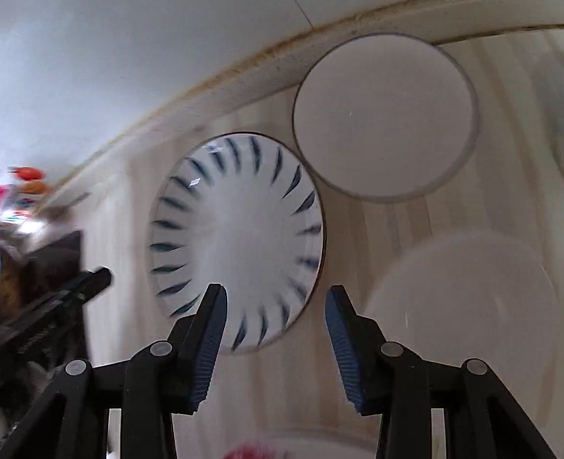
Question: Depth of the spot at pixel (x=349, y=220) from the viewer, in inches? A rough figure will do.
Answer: 9 inches

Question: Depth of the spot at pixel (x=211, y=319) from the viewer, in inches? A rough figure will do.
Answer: 4 inches

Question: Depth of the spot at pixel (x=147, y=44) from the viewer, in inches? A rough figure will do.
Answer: 7 inches

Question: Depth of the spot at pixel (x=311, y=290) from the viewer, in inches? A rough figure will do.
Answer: 9 inches

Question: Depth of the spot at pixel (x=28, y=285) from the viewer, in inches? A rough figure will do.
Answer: 14 inches

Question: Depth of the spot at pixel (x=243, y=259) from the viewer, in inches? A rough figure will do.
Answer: 10 inches

